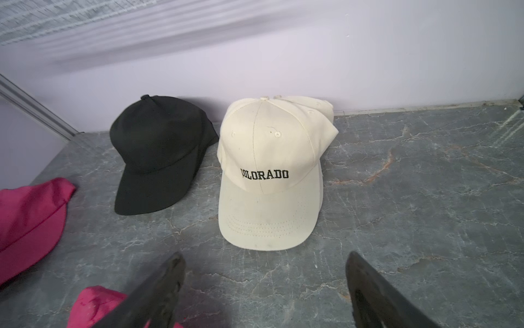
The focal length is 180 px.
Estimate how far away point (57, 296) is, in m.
0.306
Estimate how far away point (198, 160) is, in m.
0.383
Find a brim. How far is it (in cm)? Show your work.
Position in the image: (262, 222)
Opposite edges: (218, 214), (321, 203)
Span in pixels = √((321 − 218)² + (214 − 203)²) = 104 px
Real span ≈ 17.2 cm
Distance from the camera = focal length × real span ÷ span in pixels = 180 × 17.2 ÷ 104 = 29.8 cm
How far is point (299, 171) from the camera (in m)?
0.276
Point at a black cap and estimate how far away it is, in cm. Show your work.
Position in the image: (162, 133)
Opposite edges: (161, 96), (168, 206)
Span in pixels = √((168 − 161)² + (206 − 96)²) = 110 px
Real span ≈ 20.0 cm
Distance from the camera = focal length × real span ÷ span in pixels = 180 × 20.0 ÷ 110 = 32.7 cm
